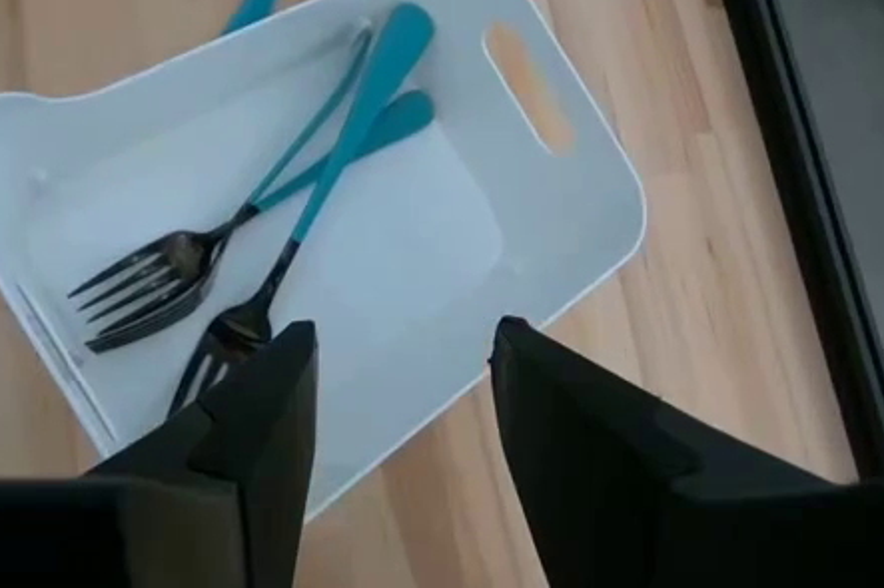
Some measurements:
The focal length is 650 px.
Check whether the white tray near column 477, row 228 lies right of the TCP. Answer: yep
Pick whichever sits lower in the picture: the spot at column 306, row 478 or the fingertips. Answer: the spot at column 306, row 478
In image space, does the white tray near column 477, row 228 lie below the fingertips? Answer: nope
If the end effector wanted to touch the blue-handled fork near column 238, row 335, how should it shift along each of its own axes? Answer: left by 53 mm / down by 67 mm / forward by 119 mm
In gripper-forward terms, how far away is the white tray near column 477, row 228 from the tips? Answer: about 181 mm
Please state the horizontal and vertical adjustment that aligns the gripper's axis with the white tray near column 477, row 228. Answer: right by 47 mm / down by 46 mm
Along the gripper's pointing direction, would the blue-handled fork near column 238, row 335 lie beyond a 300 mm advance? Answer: nope
